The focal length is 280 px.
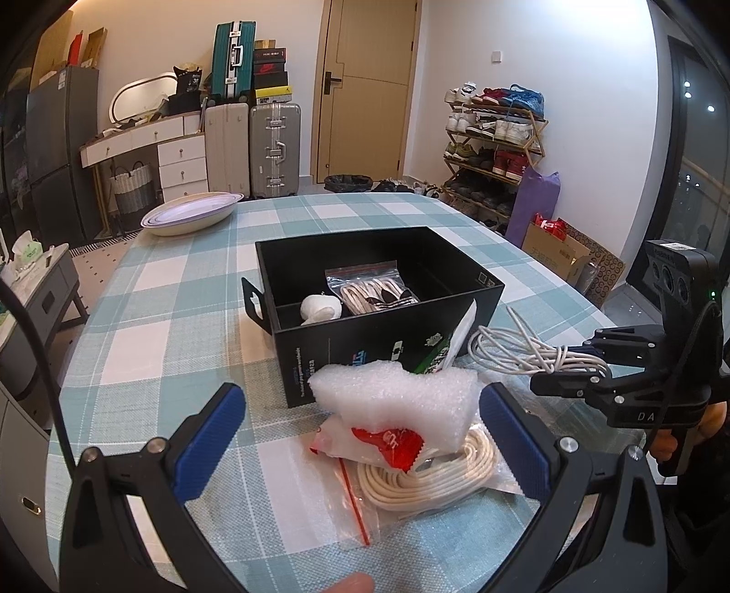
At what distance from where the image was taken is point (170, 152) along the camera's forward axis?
1.312m

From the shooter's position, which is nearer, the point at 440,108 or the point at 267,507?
the point at 267,507

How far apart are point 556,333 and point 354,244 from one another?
25.9cm

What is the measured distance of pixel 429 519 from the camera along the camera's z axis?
12.6 cm

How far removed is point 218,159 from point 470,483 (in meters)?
2.005

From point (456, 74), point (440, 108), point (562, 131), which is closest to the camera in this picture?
point (562, 131)

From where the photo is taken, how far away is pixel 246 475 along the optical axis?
138 millimetres

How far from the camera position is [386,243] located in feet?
0.908

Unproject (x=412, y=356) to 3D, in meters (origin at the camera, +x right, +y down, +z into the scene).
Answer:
(0.037, 0.040, 0.204)

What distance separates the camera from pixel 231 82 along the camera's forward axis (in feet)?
4.013

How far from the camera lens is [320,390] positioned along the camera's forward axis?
14.8 centimetres

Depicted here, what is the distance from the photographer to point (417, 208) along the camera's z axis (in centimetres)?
58.1

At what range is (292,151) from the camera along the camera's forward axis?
1662mm

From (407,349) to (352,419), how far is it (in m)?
0.075

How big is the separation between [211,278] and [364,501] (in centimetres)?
28.9

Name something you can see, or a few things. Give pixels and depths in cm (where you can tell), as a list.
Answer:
- white roll (322,308)
- bagged white cord coil (424,479)
- bundled white cable (511,351)
- black box (388,351): 18.8 cm
- red packet (388,445): 12.4 cm

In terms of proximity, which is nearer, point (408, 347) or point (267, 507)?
point (267, 507)

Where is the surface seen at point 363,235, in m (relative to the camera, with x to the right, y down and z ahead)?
(0.001, -0.065, 0.261)
